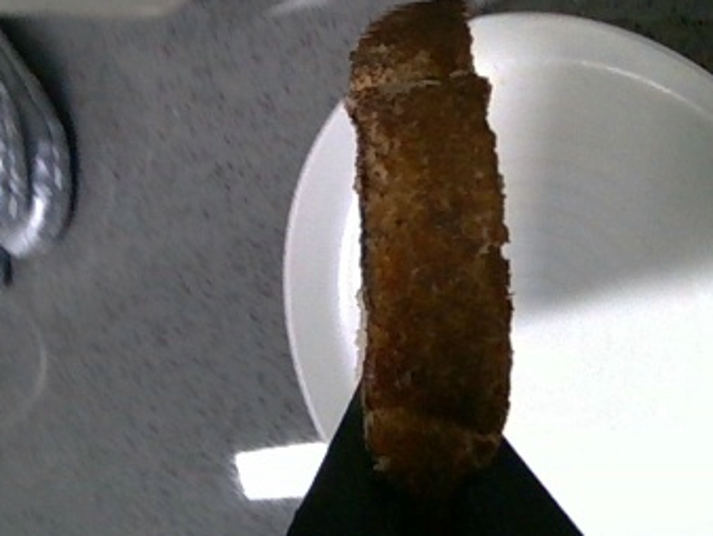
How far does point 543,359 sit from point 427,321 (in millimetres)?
189

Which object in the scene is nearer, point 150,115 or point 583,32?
point 583,32

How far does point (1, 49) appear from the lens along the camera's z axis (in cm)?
42.6

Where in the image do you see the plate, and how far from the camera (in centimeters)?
(692,387), 23.2 centimeters

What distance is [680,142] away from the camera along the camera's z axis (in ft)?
0.73

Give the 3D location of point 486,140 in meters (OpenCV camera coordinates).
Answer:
(0.013, -0.013, 0.084)

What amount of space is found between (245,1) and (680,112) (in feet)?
0.58

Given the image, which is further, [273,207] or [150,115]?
[150,115]

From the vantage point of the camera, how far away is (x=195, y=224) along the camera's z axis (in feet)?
1.22

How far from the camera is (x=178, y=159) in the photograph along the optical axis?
37.1cm

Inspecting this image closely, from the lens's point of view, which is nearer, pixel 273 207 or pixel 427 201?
pixel 427 201

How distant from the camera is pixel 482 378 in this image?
0.08 m

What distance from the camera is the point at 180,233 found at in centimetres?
38.0

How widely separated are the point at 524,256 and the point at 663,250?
0.142 ft

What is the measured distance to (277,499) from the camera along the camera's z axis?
1.205 feet

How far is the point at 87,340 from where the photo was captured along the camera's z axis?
45.2cm

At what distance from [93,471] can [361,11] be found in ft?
1.03

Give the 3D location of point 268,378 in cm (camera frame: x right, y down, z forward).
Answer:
(-3.7, 4.6, 35.7)
